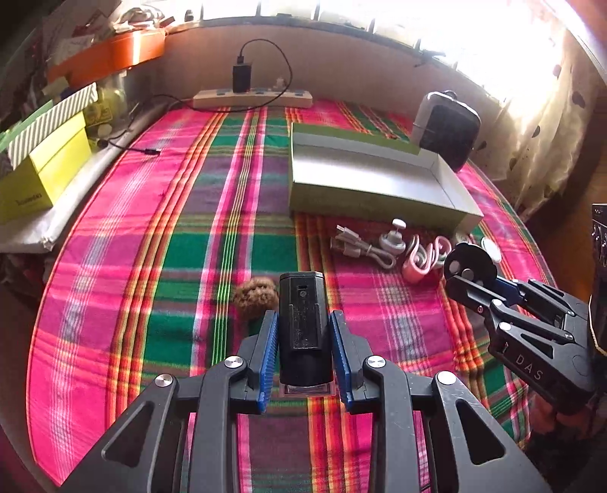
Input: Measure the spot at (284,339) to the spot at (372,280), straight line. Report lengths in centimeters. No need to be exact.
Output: 11 cm
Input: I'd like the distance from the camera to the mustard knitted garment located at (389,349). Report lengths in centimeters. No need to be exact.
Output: can't see any mustard knitted garment
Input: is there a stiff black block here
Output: yep
